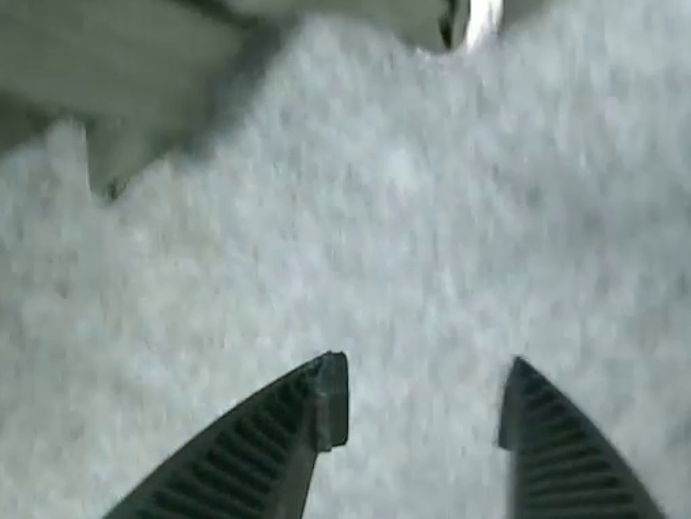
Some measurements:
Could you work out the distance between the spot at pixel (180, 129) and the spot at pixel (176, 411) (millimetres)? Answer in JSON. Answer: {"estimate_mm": 98}
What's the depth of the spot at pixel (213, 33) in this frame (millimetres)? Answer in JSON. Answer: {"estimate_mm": 172}
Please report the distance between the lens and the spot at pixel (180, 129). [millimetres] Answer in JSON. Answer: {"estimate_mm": 182}
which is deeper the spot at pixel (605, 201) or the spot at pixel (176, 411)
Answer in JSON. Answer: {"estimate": "spot at pixel (176, 411)"}
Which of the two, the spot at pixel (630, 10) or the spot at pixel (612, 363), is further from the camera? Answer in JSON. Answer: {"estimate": "spot at pixel (612, 363)"}
